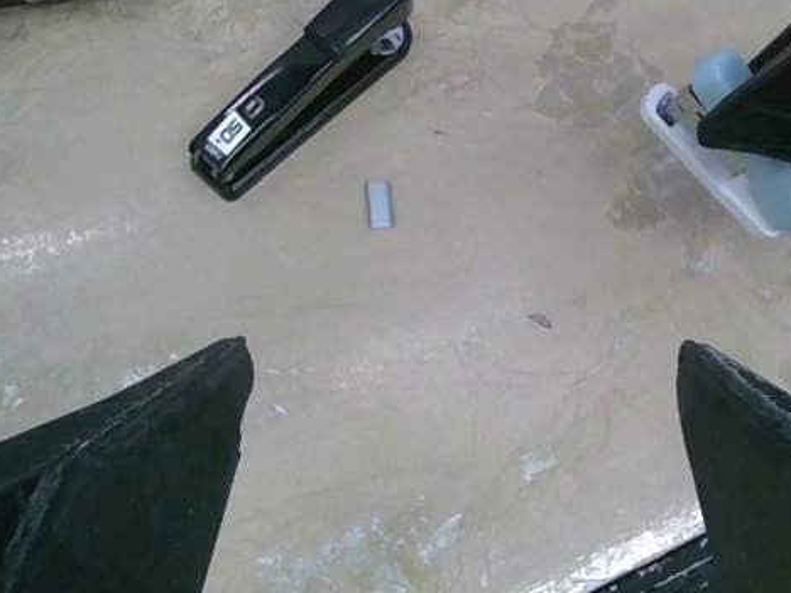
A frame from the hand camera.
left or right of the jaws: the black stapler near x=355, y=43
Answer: Left.
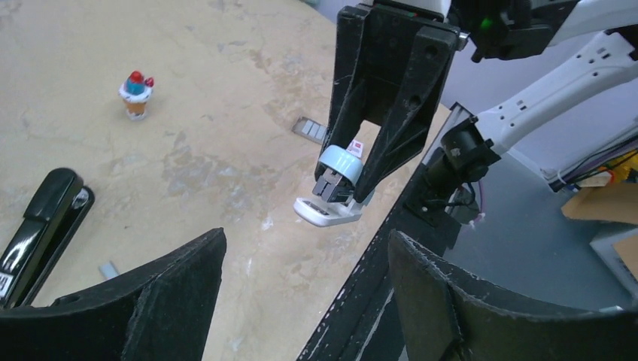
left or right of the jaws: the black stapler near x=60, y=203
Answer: Left.
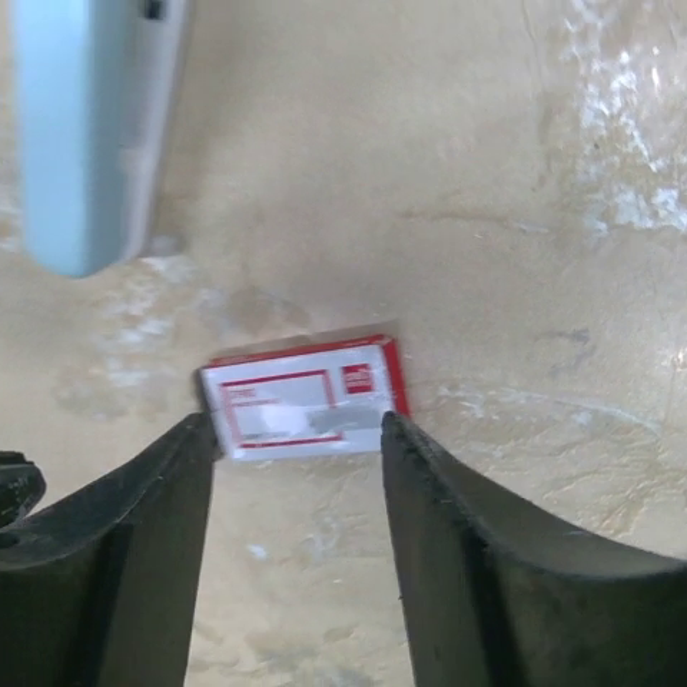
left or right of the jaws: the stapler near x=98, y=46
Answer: Left.
